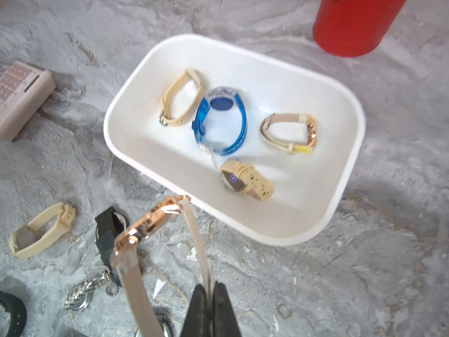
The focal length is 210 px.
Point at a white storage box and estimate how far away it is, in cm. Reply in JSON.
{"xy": [279, 87], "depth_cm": 25.3}
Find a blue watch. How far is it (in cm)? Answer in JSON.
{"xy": [221, 98], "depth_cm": 26.0}
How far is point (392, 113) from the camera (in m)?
0.252
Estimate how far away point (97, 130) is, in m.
0.315
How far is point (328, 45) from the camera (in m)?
0.292
